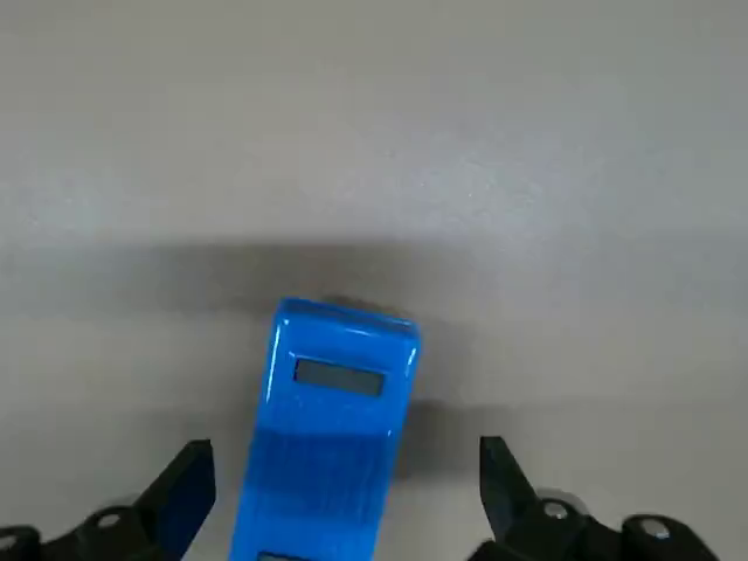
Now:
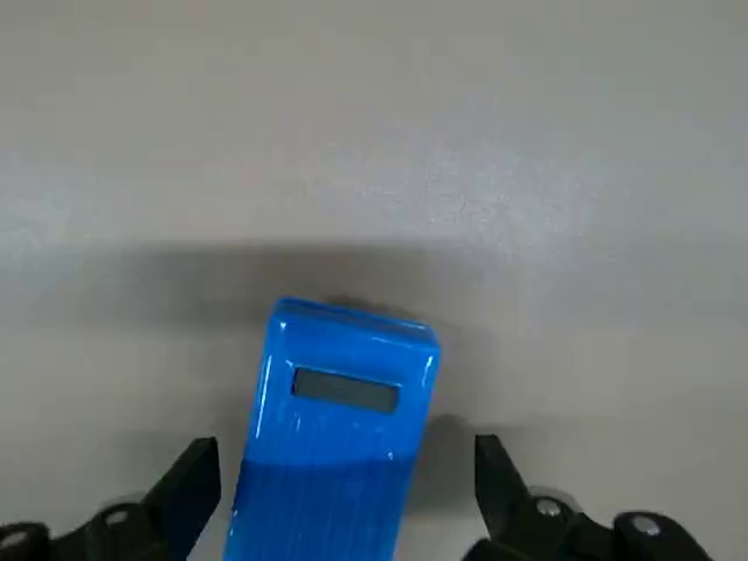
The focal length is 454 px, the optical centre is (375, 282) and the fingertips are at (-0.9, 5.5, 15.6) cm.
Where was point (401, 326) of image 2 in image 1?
[389, 322]
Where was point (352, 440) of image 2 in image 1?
[345, 419]
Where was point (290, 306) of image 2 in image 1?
[292, 305]
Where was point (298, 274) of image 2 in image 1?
[298, 275]
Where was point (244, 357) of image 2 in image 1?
[250, 347]
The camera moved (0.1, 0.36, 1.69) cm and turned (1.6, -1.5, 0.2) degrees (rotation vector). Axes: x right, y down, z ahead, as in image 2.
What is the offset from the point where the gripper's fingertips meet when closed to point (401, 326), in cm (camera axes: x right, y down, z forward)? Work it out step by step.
In image 1: (389, 322)
Lens distortion: small
Without the rotation = (389, 322) rotated by (-1.6, 1.5, -0.2) degrees = (401, 335)
Shift in y = 335 − 326 = 9 px, too small to triangulate
Depth by eye ≈ 14.2 cm
Right of the camera = (x − centre x) × depth / focal length = (401 − 375) × 14.2 / 454 = 0.8 cm
Down from the camera = (y − centre y) × depth / focal length = (326 − 282) × 14.2 / 454 = 1.4 cm
From the fingertips = (right, down, depth) − fingertips = (0.8, 1.4, 14.2) − (-0.9, 5.5, 15.6) = (1.7, -4.1, -1.4) cm
Between the fingers? no
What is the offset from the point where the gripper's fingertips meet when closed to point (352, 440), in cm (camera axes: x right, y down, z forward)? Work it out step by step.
In image 1: (345, 419)
Lens distortion: small
Without the rotation = (345, 419) rotated by (-1.6, 1.5, -0.2) degrees = (357, 433)
Shift in y = 433 − 440 = -7 px, too small to triangulate
Depth by eye ≈ 13.1 cm
Right of the camera = (x − centre x) × depth / focal length = (352 − 375) × 13.1 / 454 = -0.7 cm
Down from the camera = (y − centre y) × depth / focal length = (440 − 282) × 13.1 / 454 = 4.6 cm
From the fingertips = (right, down, depth) − fingertips = (-0.7, 4.6, 13.1) − (-0.9, 5.5, 15.6) = (0.2, -0.9, -2.5) cm
Between the fingers? maybe
